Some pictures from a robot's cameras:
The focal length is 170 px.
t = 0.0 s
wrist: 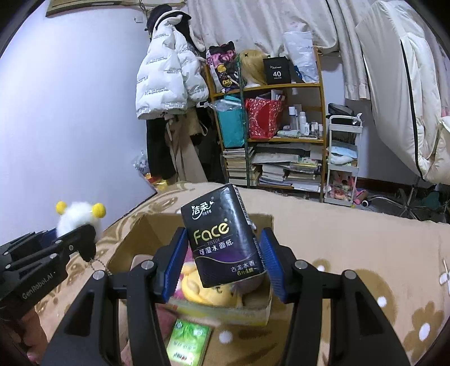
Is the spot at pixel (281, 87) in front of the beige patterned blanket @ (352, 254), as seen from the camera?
no

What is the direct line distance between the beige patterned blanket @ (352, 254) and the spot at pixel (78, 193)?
Around 137.4 centimetres, point to point.

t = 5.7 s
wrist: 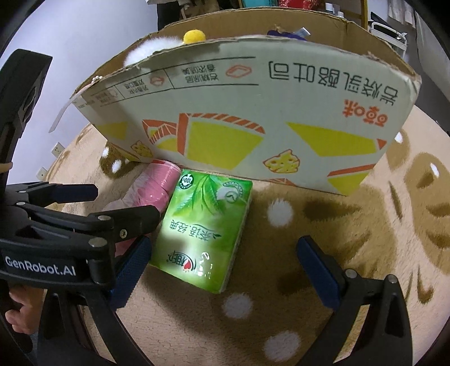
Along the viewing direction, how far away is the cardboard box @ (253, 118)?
It's about 8.0 centimetres away.

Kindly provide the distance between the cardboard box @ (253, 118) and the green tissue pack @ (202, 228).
Roughly 6.7 centimetres in a straight line.

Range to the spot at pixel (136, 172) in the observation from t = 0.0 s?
The spot at pixel (136, 172) in the observation from t = 0.0 s sits about 121.3 centimetres away.

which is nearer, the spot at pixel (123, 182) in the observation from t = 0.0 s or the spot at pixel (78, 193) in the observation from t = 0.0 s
That would be the spot at pixel (78, 193) in the observation from t = 0.0 s.

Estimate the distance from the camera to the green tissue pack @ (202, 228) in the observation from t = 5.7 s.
Somewhere near 9.9 centimetres.

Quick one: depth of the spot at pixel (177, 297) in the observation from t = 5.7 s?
About 10.7 centimetres from the camera.

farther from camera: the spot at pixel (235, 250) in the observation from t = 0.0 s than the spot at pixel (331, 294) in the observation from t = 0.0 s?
yes

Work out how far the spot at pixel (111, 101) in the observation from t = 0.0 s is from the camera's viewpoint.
93.5 centimetres from the camera.

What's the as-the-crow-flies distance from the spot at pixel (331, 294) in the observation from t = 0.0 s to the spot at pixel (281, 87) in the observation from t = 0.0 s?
~100.6 centimetres

